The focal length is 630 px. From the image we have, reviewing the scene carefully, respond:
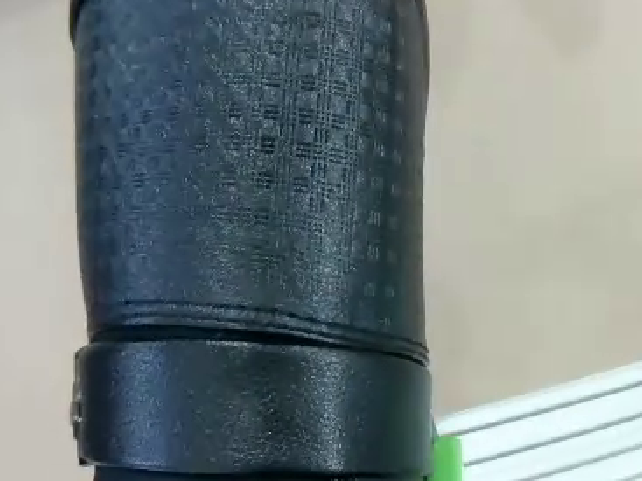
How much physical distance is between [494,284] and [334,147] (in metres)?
0.280

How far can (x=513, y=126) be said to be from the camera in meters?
0.353

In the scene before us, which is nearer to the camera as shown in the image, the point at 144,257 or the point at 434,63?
the point at 144,257

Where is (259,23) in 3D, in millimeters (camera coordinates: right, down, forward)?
(-11, -35, 99)

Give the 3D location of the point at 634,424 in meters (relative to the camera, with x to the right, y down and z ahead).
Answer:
(0.277, 0.161, 0.501)

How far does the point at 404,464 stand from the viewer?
0.334 feet

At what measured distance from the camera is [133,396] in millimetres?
93

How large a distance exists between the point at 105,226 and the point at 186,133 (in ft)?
0.066

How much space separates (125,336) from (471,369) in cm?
29.8

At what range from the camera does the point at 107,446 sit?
0.307 feet

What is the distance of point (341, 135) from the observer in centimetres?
10.1

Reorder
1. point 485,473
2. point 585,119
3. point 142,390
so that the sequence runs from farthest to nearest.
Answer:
point 485,473 → point 585,119 → point 142,390

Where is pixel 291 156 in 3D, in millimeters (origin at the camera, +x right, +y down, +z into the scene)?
(-5, -13, 98)

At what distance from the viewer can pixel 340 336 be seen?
9.8 centimetres

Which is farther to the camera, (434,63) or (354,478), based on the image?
(434,63)

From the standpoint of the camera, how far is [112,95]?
0.104 m

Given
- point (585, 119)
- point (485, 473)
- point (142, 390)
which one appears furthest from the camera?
point (485, 473)

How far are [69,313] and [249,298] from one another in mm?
312

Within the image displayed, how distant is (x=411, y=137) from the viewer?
11.1 cm

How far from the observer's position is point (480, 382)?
1.194 ft

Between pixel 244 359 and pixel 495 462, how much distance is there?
47.8 centimetres

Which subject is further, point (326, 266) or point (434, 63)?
point (434, 63)

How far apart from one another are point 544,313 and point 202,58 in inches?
12.22
